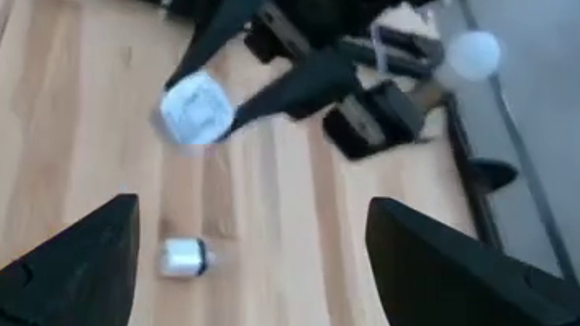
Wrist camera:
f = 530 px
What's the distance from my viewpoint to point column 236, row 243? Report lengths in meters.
0.523
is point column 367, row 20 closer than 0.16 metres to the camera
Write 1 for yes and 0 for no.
0
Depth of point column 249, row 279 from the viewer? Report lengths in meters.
0.511
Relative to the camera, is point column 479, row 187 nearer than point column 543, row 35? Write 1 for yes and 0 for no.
1
